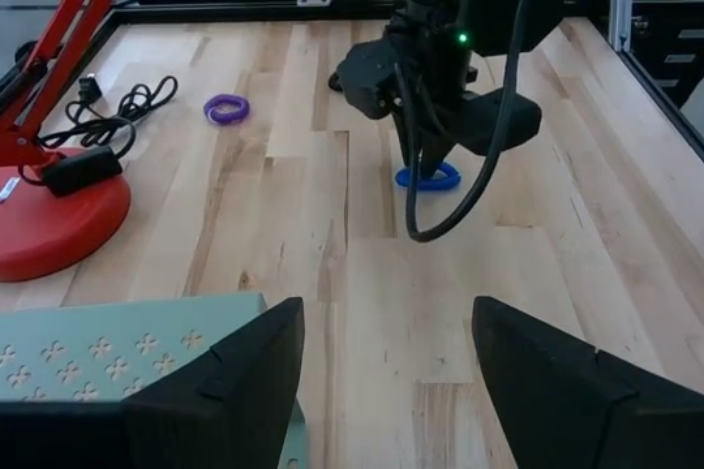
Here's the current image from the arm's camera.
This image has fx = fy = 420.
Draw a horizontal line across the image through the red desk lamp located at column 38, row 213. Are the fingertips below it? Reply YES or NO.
YES
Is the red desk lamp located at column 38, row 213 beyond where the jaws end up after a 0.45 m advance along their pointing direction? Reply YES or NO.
NO
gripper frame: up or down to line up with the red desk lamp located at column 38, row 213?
down
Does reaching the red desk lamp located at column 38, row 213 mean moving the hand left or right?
left
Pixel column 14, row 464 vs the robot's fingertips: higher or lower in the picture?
lower
